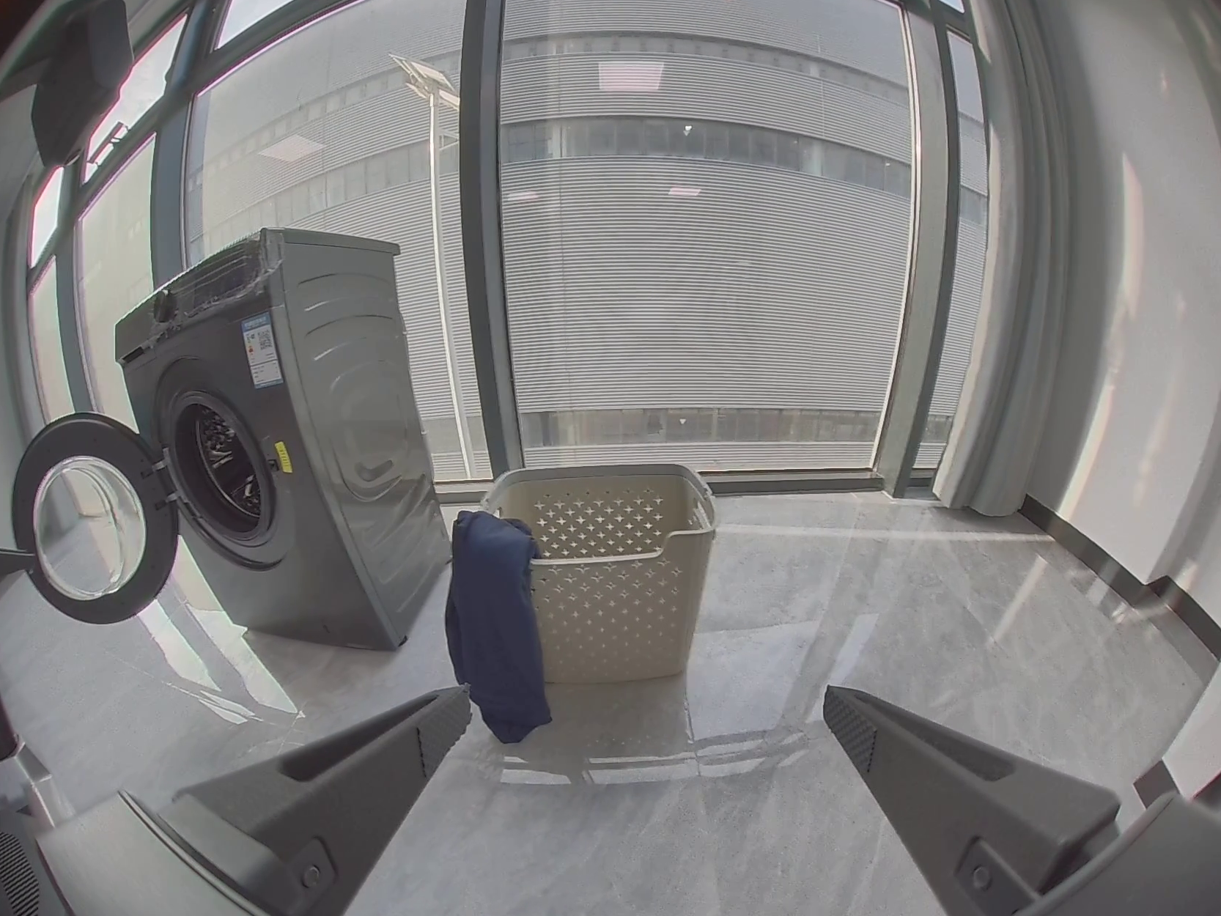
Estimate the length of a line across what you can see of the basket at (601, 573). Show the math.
True span ≈ 41.5 cm
Edges: (597, 466), (606, 682)
Span in pixels = sqrt((606 - 597)^2 + (682 - 466)^2) = 216 px
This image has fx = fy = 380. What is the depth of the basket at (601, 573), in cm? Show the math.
Distance from the camera = focal length * true span / span in pixels = 380 * 41.5 / 216 = 73.0 cm
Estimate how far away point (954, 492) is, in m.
1.180
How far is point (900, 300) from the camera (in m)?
1.148
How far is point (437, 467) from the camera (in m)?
1.347
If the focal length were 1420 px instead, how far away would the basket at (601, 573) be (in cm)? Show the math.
Distance from the camera = focal length * true span / span in pixels = 1420 * 41.5 / 216 = 272.8 cm
